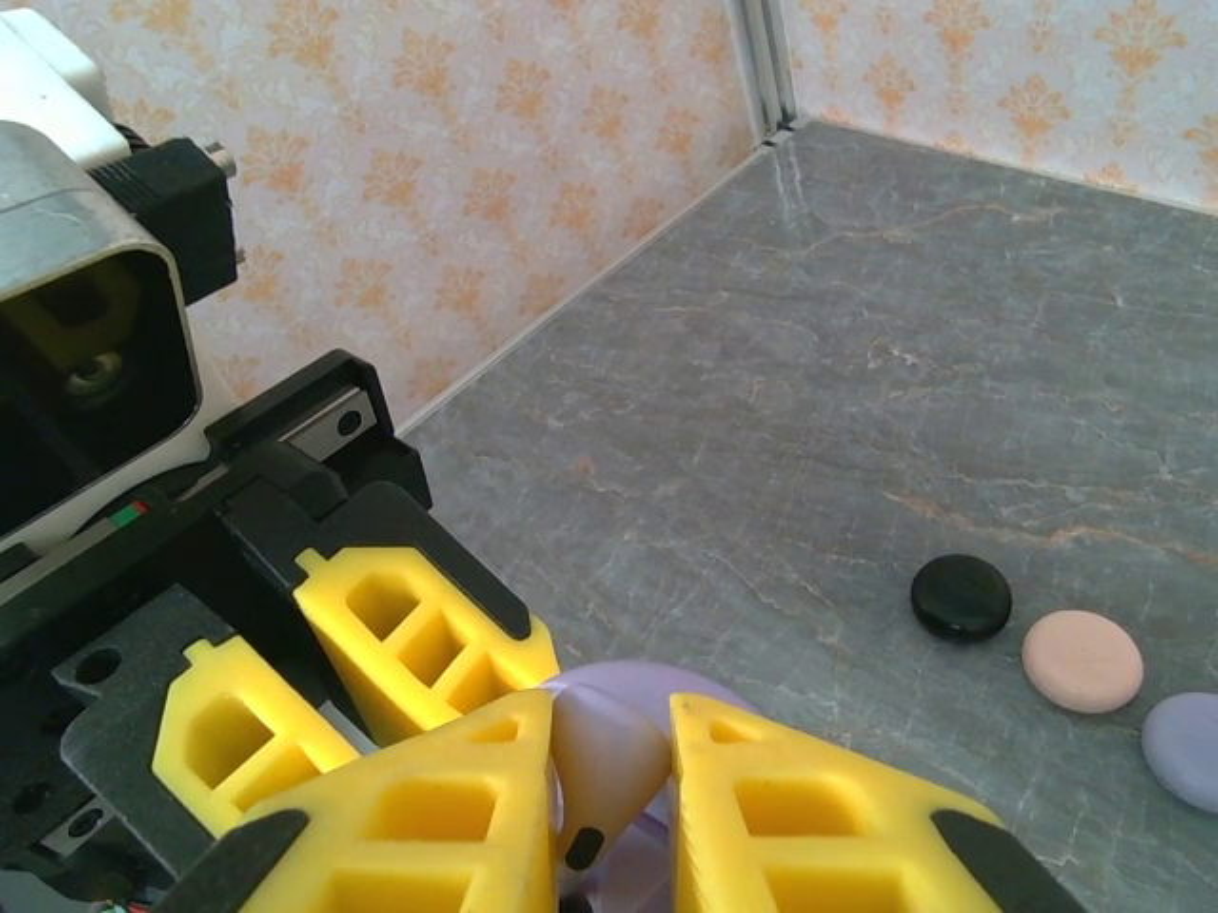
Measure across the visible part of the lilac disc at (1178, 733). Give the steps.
True size ≈ 4.3 cm
Edges: (1178, 695), (1178, 797)
Apparent size = 797 − 695 = 102 px
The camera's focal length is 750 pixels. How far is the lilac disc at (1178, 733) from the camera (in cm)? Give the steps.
Depth = focal length × true size ÷ apparent size = 750 × 4.3 ÷ 102 = 31.6 cm
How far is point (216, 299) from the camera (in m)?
0.602
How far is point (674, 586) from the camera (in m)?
0.471
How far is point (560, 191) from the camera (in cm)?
73.8
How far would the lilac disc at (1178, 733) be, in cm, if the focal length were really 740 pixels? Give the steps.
Depth = focal length × true size ÷ apparent size = 740 × 4.3 ÷ 102 = 31.2 cm
